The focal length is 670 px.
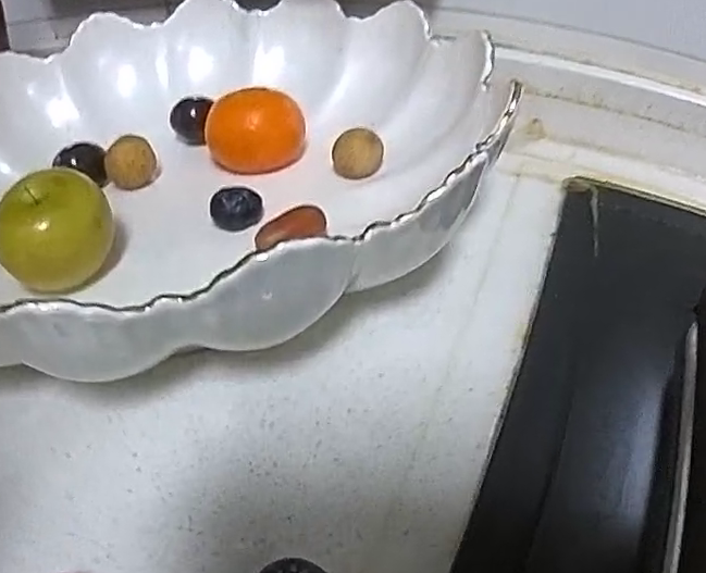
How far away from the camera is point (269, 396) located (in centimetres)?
21.4

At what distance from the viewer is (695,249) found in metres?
0.27

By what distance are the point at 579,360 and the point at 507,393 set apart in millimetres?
29

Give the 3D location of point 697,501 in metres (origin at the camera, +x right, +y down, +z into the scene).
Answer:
(0.084, 0.046, 0.139)

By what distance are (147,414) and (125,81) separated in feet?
0.73

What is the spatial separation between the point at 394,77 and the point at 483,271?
11.9cm

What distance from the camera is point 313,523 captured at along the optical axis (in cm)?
17.6

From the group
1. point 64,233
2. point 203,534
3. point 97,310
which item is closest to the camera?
point 97,310

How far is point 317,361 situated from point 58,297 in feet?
0.35

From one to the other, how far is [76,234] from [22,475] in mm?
89

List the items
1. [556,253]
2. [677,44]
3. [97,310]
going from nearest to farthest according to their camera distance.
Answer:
[97,310], [556,253], [677,44]

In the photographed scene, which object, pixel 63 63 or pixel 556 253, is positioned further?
pixel 63 63

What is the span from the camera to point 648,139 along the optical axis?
327 mm

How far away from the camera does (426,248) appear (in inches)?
8.16

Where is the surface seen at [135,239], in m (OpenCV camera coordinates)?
(-0.091, -0.022, 0.276)

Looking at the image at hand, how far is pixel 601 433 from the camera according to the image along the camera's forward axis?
19.4 centimetres

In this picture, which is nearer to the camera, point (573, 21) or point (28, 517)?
point (28, 517)

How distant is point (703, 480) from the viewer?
0.466ft

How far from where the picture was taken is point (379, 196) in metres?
0.28

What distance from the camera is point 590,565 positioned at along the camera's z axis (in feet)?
0.52

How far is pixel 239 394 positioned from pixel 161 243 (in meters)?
0.09

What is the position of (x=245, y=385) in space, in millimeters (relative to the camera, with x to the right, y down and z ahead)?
(-35, 32, 218)

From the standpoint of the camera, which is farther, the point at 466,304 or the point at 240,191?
the point at 240,191
